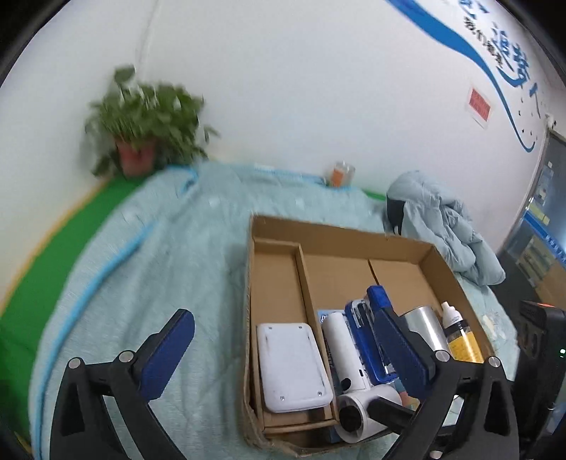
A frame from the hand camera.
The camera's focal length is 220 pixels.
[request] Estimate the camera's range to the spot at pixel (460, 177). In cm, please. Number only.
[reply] 95.7
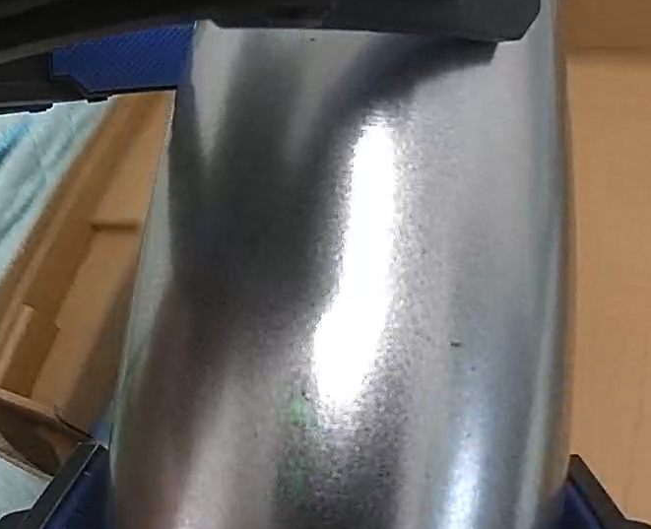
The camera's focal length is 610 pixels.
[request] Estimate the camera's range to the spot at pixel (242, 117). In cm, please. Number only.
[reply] 9.8
